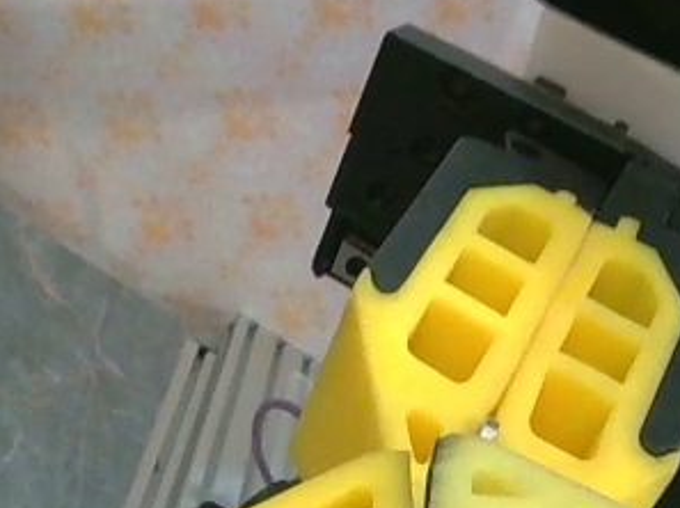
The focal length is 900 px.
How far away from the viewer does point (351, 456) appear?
0.122 m

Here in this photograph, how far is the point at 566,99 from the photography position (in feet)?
0.562

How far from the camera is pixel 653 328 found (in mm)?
129

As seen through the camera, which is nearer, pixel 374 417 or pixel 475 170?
pixel 374 417

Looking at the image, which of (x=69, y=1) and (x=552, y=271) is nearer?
(x=552, y=271)

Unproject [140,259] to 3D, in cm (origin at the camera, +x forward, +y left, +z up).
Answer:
(80.3, 17.1, -0.3)

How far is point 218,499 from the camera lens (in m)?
0.659

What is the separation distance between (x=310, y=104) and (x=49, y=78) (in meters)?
0.208

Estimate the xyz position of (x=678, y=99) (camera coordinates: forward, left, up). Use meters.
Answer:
(0.160, -0.063, 0.028)

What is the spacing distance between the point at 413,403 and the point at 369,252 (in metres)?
0.085

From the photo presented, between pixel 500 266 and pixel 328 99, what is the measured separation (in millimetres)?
603

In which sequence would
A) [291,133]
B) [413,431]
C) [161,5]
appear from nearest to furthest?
[413,431]
[161,5]
[291,133]

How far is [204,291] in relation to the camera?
32.11 inches

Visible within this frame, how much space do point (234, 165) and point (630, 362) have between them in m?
0.646

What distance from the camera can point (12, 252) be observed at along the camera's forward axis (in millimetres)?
694

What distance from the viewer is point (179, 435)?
679 mm

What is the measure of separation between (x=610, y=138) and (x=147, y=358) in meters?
0.594

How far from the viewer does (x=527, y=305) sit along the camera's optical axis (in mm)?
128

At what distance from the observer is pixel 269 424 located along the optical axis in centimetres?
74.9

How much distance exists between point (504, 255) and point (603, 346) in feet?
0.063

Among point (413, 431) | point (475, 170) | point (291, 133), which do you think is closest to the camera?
point (413, 431)

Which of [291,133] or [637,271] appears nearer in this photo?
[637,271]

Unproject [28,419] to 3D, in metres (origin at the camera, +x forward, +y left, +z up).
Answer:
(0.599, 0.194, -0.103)
